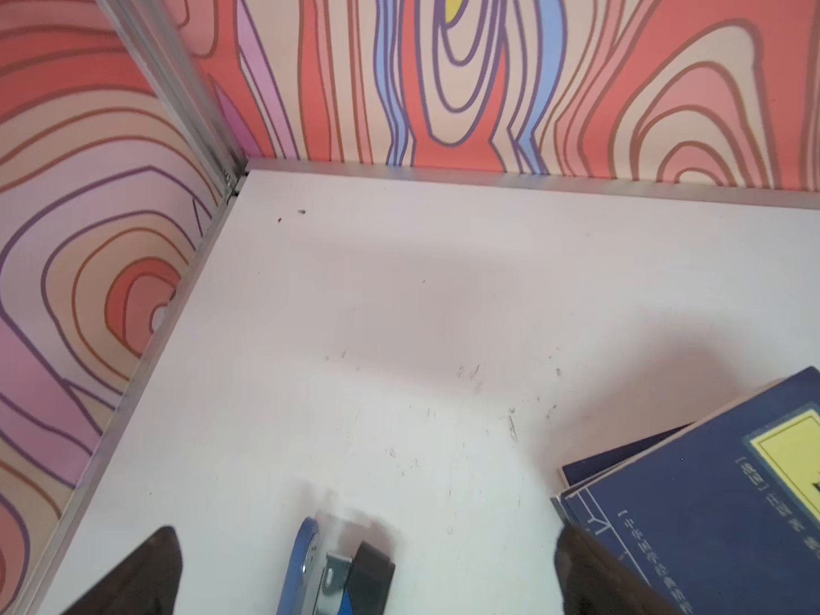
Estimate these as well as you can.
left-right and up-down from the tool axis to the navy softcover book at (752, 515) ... 19 cm right and 7 cm down.
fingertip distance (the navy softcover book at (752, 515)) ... 21 cm.
